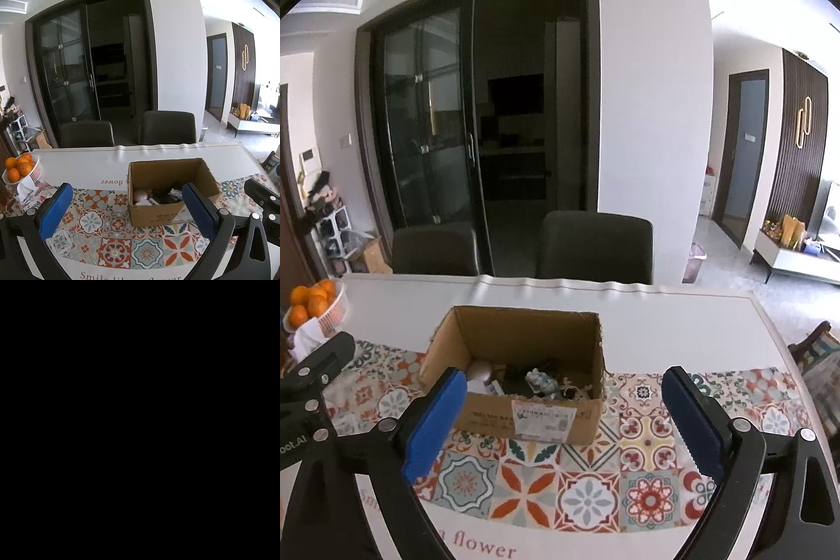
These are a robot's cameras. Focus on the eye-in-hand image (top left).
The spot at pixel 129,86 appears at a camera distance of 160 centimetres.
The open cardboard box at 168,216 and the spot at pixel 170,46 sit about 144 centimetres from each other.
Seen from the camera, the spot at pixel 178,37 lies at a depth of 105 centimetres.
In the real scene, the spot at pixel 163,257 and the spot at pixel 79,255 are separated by 25 centimetres, point to point.
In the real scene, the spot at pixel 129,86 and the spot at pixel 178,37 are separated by 87 centimetres, point to point.
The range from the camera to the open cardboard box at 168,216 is 30 centimetres.
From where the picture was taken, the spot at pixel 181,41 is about 107 centimetres away.
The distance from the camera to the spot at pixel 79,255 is 25 centimetres.
